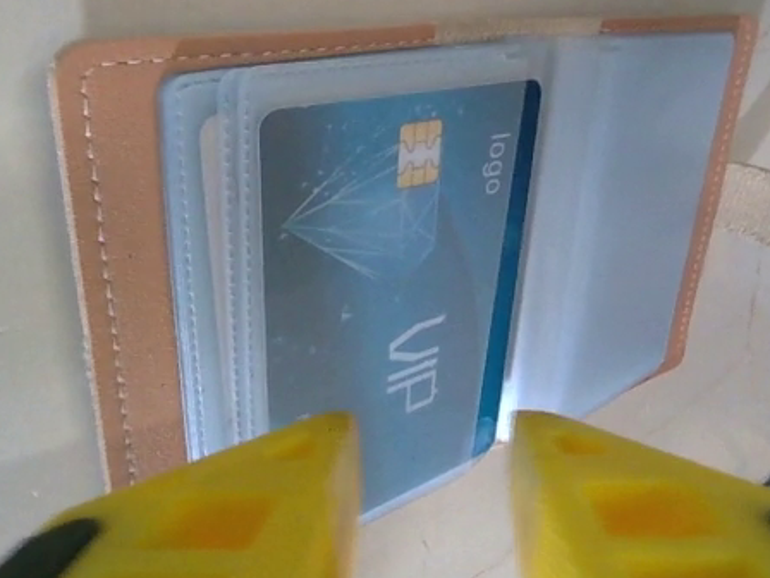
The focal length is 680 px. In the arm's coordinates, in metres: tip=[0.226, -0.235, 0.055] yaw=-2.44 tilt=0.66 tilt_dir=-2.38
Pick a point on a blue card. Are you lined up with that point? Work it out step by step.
Blue card: pixel (387, 281)
Going straight down, the gripper lands at: (321, 340)
Error right in the picture ~ 0.014 m
Error up in the picture ~ 0.007 m
Picture right, in the arm's axes = (cos(yaw), sin(yaw)) = (cos(-2.44), sin(-2.44)) = (-0.764, -0.645)
Picture up, in the arm's axes = (-sin(yaw), cos(yaw)) = (0.645, -0.764)
Move = error right * picture right + error up * picture up = 0.014 * (-0.764, -0.645) + 0.007 * (0.645, -0.764) = (-0.006, -0.014) m
New position = tip + move = (0.226, -0.235) + (-0.006, -0.014) = (0.220, -0.249) m
Distance to move = sqrt((-0.006)**2 + (-0.014)**2) = 0.015 m
Lined up (within 0.02 m)? 0.015 < 0.02, so yes
